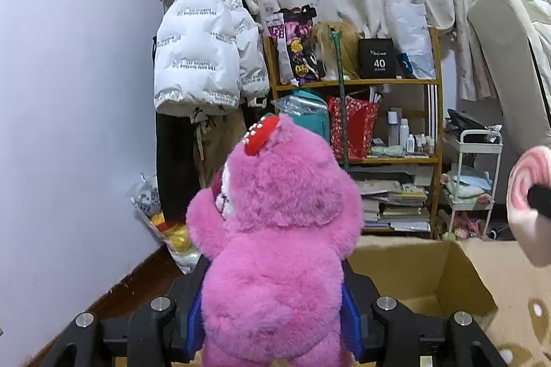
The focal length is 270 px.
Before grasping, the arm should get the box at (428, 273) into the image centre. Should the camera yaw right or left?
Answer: Right
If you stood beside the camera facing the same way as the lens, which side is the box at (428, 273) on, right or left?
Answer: Right
